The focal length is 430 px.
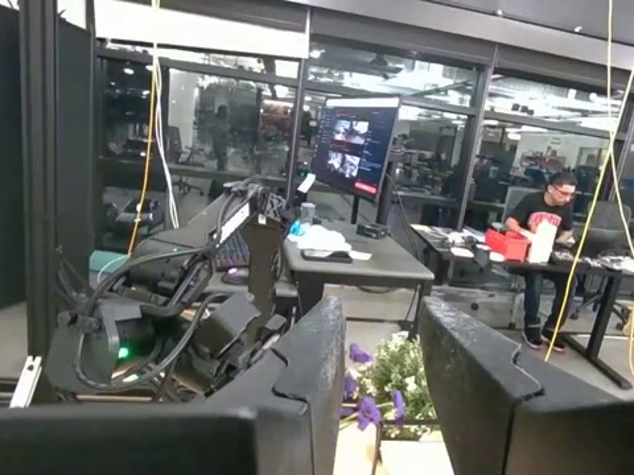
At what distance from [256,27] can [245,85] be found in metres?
0.435

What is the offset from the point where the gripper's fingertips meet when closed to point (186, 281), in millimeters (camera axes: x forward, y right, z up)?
(328, -147, -25)

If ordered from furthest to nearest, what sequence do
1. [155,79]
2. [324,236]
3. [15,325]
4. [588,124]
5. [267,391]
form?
[588,124]
[155,79]
[15,325]
[324,236]
[267,391]

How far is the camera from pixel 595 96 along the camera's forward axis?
11.649 feet

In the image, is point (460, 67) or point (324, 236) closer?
point (324, 236)

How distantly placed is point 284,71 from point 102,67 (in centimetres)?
135.3

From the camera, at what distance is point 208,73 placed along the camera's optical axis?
3.354 metres

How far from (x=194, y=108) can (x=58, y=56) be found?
2.914 meters

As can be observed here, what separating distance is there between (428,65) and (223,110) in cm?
168.4

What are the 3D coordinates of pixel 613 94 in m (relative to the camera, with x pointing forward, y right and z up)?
(3.516, 2.577, 1.247)

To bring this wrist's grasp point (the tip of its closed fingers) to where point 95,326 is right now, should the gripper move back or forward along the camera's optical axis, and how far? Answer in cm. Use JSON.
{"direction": "forward", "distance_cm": 25.8}

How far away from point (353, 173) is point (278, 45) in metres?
2.362

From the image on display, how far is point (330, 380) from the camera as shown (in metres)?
0.077

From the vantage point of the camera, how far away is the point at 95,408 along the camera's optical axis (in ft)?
0.121

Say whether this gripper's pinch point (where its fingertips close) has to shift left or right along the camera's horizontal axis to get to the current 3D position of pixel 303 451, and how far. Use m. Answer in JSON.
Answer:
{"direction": "left", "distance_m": 0.020}

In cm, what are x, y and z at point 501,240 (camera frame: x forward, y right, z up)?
(247.9, 110.1, -2.0)

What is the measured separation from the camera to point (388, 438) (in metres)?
0.611

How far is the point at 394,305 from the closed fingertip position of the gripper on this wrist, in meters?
3.599

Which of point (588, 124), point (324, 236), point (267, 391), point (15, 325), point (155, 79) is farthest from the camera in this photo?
point (588, 124)

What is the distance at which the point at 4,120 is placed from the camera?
7.836 feet

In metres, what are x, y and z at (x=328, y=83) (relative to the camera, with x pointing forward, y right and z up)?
(3.406, 0.095, 1.223)

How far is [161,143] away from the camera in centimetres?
339.3

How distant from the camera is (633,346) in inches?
129.09

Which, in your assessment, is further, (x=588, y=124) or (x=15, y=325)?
(x=588, y=124)

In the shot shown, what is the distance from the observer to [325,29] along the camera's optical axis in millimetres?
3294

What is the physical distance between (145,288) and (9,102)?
2566 mm

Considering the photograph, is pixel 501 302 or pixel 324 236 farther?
pixel 501 302
